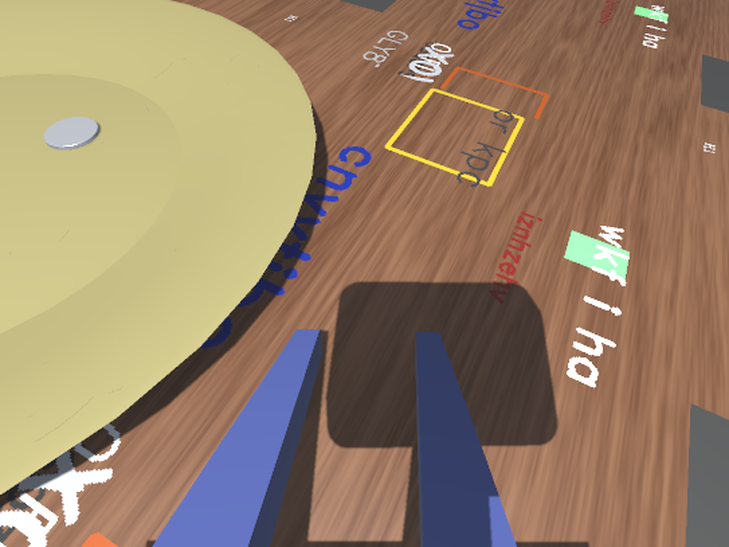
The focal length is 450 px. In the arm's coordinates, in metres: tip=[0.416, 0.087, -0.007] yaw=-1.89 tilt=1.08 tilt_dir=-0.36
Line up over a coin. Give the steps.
Coin: at (71, 133)
Going straight down, the gripper lands at: (367, 354)
Error right in the picture: about -0.130 m
Error up in the picture: about 0.089 m
Picture right, in the arm's axes = (cos(yaw), sin(yaw)) = (cos(-1.89), sin(-1.89)) = (-0.314, -0.949)
Picture up, in the arm's axes = (-sin(yaw), cos(yaw)) = (0.949, -0.314)
Move = error right * picture right + error up * picture up = -0.130 * (-0.314, -0.949) + 0.089 * (0.949, -0.314) = (0.125, 0.095) m
Target = tip + move = (0.416, 0.087) + (0.125, 0.095) = (0.541, 0.182) m
Length of the move = sqrt(0.125^2 + 0.095^2) = 0.157 m
Lined up before the move (within 0.02 m)? 0.157 >= 0.02, so no
